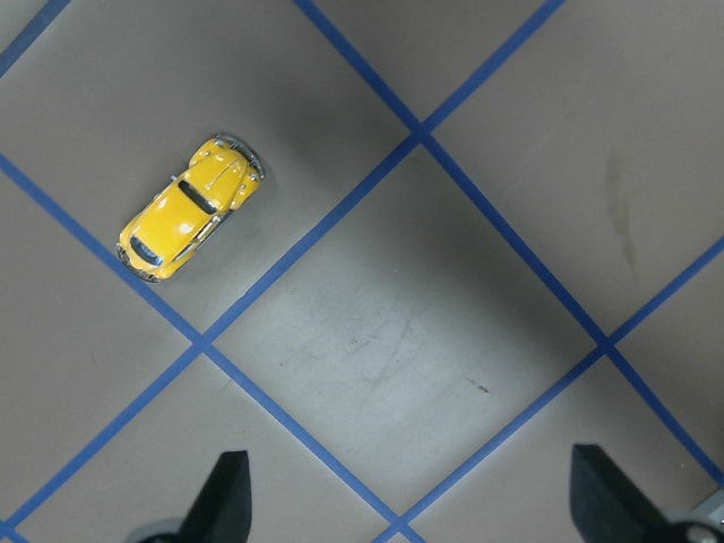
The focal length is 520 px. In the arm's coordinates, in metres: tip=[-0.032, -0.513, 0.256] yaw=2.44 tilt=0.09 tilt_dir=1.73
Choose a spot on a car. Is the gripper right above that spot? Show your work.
Car: pixel (190, 207)
Where the gripper would land: (360, 288)
Error right in the picture ≈ -0.117 m
Error up in the picture ≈ 0.070 m
Picture right, in the arm's axes = (cos(yaw), sin(yaw)) = (cos(2.44), sin(2.44)) = (-0.764, 0.645)
Picture up, in the arm's axes = (-sin(yaw), cos(yaw)) = (-0.645, -0.764)
Move = error right · picture right + error up · picture up = -0.117 · (-0.764, 0.645) + 0.070 · (-0.645, -0.764) = (0.044, -0.129) m
New position = tip + move = (-0.032, -0.513) + (0.044, -0.129) = (0.012, -0.642) m
Distance to move = √(0.044² + (-0.129)²) = 0.136 m
Lined up (within 0.02 m)? 0.136 ≥ 0.02, so no
